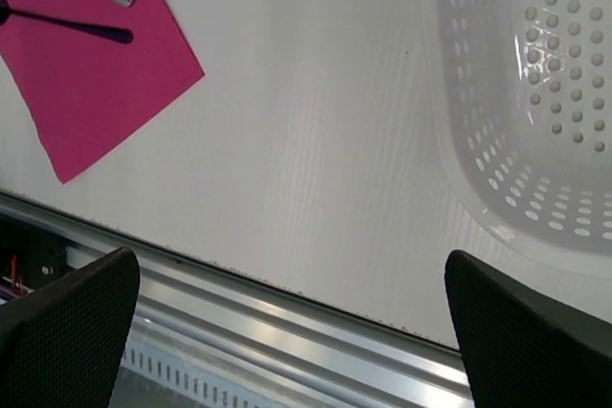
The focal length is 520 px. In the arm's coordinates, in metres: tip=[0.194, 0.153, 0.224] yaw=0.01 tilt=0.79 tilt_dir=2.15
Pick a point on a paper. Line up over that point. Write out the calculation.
Paper: pixel (90, 90)
Where the gripper would land: (453, 155)
Error right in the picture ≈ -0.320 m
Error up in the picture ≈ 0.033 m
Picture right, in the arm's axes = (cos(yaw), sin(yaw)) = (cos(0.01), sin(0.01)) = (1.000, 0.010)
Picture up, in the arm's axes = (-sin(yaw), cos(yaw)) = (-0.010, 1.000)
Move = error right × picture right + error up × picture up = -0.320 × (1.000, 0.010) + 0.033 × (-0.010, 1.000) = (-0.320, 0.030) m
Goal = tip + move = (0.194, 0.153) + (-0.320, 0.030) = (-0.126, 0.183) m
Length of the move = √((-0.320)² + 0.030²) = 0.321 m
Lined up already (within 0.02 m)? 0.321 ≥ 0.02, so no
